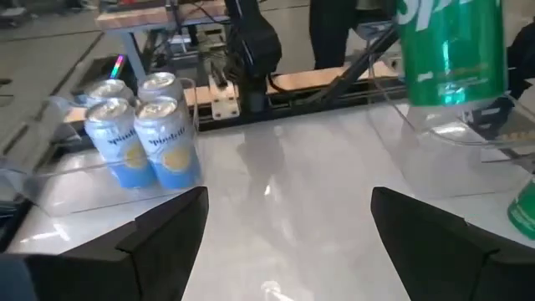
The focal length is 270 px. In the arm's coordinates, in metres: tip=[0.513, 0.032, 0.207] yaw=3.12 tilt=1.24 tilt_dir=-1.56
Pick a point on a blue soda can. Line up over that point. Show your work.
Blue soda can: at (110, 130)
Spot straight below the gripper: below the image
Gap right in the image ≈ -0.219 m
Gap up in the image ≈ 0.204 m
Image right, in the arm's axes = (cos(yaw), sin(yaw)) = (cos(3.12), sin(3.12)) = (-1.000, 0.022)
Image up, in the arm's axes = (-sin(yaw), cos(yaw)) = (-0.022, -1.000)
Move = gap right * image right + gap up * image up = -0.219 * (-1.000, 0.022) + 0.204 * (-0.022, -1.000) = (0.215, -0.209) m
Target = tip + move = (0.513, 0.032) + (0.215, -0.209) = (0.728, -0.177) m
Length of the move = sqrt(0.215^2 + (-0.209)^2) = 0.300 m
Lined up already (within 0.02 m)? 0.300 >= 0.02, so no
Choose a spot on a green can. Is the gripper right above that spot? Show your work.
Green can: at (450, 29)
Spot straight below the gripper: below the image
Gap right in the image ≈ 0.112 m
Gap up in the image ≈ 0.117 m
Image right, in the arm's axes = (cos(yaw), sin(yaw)) = (cos(3.12), sin(3.12)) = (-1.000, 0.022)
Image up, in the arm's axes = (-sin(yaw), cos(yaw)) = (-0.022, -1.000)
Move = gap right * image right + gap up * image up = 0.112 * (-1.000, 0.022) + 0.117 * (-0.022, -1.000) = (-0.115, -0.115) m
Target = tip + move = (0.513, 0.032) + (-0.115, -0.115) = (0.398, -0.083) m
Length of the move = sqrt((-0.115)^2 + (-0.115)^2) = 0.163 m
Lined up (within 0.02 m)? 0.163 >= 0.02, so no
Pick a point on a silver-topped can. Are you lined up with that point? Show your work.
Silver-topped can: at (106, 89)
Spot straight below the gripper: below the image
Gap right in the image ≈ -0.256 m
Gap up in the image ≈ 0.288 m
Image right, in the arm's axes = (cos(yaw), sin(yaw)) = (cos(3.12), sin(3.12)) = (-1.000, 0.022)
Image up, in the arm's axes = (-sin(yaw), cos(yaw)) = (-0.022, -1.000)
Move = gap right * image right + gap up * image up = -0.256 * (-1.000, 0.022) + 0.288 * (-0.022, -1.000) = (0.250, -0.294) m
Target = tip + move = (0.513, 0.032) + (0.250, -0.294) = (0.763, -0.262) m
Length of the move = sqrt(0.250^2 + (-0.294)^2) = 0.386 m
Lined up (within 0.02 m)? 0.386 >= 0.02, so no
